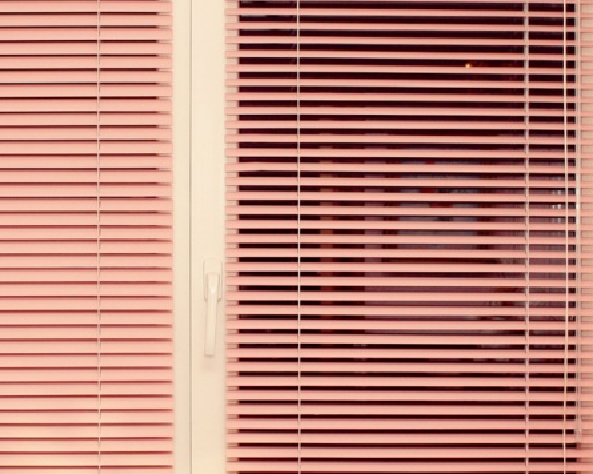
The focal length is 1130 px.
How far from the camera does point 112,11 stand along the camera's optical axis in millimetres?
1978

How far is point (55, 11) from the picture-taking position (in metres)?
1.97

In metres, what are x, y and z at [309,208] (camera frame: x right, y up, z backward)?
(0.02, 0.05, -1.99)

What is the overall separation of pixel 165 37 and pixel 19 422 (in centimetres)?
73

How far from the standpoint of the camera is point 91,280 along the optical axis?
1958 millimetres

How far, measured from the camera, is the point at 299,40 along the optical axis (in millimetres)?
1989

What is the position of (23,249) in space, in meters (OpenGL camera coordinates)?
(-0.48, -0.02, -1.95)

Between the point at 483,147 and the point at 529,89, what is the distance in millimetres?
131

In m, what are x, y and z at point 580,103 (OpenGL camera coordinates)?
(0.50, 0.24, -2.08)

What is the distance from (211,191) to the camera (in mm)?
2010

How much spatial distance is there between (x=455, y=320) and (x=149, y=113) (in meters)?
0.66

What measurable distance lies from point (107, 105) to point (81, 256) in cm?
27

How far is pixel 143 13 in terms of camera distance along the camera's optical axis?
1.99 metres

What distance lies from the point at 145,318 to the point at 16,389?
0.85 feet

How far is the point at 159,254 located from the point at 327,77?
438mm

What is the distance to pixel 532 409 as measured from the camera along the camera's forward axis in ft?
6.65

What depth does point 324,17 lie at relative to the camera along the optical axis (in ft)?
6.67

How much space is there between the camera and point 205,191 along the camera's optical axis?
6.59 ft
